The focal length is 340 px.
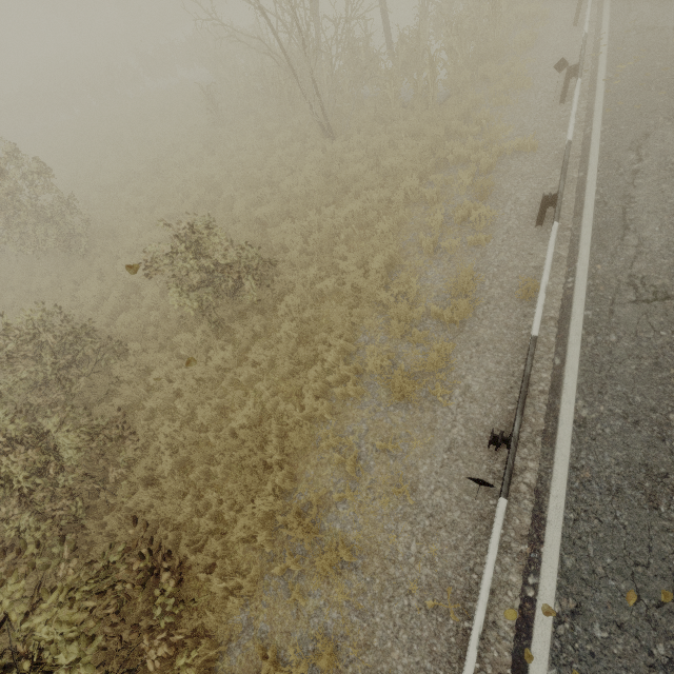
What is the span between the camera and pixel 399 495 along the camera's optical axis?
5195mm

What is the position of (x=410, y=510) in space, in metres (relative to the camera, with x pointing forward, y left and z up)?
(5.05, -1.10, -2.59)

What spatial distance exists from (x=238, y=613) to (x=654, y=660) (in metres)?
5.02

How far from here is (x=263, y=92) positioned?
15.5 metres

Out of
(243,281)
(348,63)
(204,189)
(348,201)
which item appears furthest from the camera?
(348,63)

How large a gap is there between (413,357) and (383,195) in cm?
514

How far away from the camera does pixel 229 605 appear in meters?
4.92

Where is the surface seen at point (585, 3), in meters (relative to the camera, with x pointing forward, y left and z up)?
(12.22, -8.99, 12.09)

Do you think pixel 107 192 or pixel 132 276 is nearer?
pixel 132 276

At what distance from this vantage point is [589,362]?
17.4ft

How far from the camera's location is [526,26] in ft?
41.2

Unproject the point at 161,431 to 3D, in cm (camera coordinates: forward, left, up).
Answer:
(652, 339, -182)

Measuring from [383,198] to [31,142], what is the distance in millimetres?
27739

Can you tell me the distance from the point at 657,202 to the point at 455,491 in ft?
22.2

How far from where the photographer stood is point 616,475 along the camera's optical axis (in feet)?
14.5

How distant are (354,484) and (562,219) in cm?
687

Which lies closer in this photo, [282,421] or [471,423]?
[471,423]

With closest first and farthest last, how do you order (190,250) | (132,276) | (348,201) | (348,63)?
(190,250) → (348,201) → (132,276) → (348,63)

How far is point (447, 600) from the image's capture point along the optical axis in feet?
14.3

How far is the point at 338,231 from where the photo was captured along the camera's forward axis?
9.20 m

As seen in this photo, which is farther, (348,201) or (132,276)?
(132,276)

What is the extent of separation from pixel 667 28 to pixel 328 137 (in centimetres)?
1011

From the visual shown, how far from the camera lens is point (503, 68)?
431 inches
